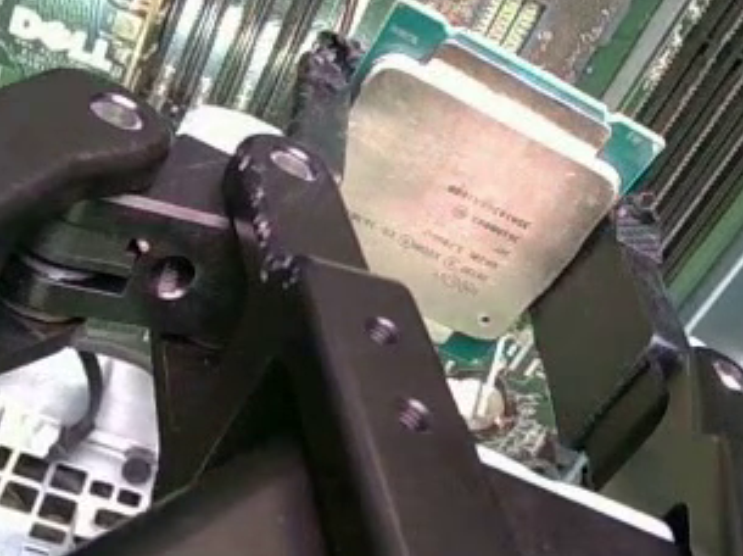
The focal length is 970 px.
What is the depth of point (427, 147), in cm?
14.4
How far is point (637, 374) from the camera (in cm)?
12.8
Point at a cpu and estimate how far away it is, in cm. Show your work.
Location: (488, 203)
Edge pixels: (350, 114), (579, 249)
Span in the image = √((579 − 350)² + (249 − 114)²) = 266 px
Real span ≈ 4.1 cm
Distance from the camera = focal length × real span / span in the image = 970 × 4.1 / 266 = 15.0 cm
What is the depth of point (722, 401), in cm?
11.6
